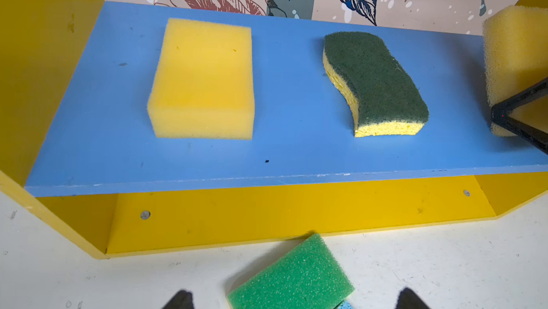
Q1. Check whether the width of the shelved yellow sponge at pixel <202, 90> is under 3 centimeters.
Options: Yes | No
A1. No

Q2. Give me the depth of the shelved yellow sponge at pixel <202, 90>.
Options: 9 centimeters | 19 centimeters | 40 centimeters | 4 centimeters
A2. 19 centimeters

